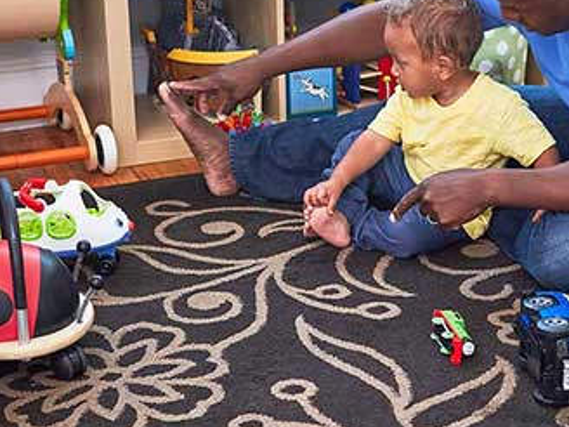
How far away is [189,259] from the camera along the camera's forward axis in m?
2.51

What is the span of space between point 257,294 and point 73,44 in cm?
104

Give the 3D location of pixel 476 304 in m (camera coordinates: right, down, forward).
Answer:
(0.34, 0.16, 2.28)

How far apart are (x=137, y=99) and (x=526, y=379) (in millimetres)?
1666

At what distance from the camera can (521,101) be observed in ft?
7.87

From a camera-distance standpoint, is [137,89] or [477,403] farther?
[137,89]

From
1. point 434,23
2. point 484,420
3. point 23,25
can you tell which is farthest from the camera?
point 23,25

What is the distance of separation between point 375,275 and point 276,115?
0.87 meters

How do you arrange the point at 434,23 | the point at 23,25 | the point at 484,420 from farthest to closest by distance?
1. the point at 23,25
2. the point at 434,23
3. the point at 484,420

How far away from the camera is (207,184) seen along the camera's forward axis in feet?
9.38

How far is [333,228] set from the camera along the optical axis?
2.52 m

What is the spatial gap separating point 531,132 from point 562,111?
0.68 feet

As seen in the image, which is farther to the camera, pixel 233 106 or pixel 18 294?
pixel 233 106

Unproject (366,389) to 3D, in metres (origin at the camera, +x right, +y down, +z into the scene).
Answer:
(0.13, 0.27, 2.02)

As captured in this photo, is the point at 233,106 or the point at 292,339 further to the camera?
the point at 233,106

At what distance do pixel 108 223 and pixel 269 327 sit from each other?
413 mm

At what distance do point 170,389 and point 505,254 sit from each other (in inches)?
30.0

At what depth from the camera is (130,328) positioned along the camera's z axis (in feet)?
7.36

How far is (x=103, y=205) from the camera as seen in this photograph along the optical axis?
2.48m

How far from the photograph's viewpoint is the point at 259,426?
1.93 meters

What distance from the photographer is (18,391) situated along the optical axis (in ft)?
6.73

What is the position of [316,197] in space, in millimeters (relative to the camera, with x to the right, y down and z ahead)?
(62, -32, 2503)

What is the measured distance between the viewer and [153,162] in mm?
3088
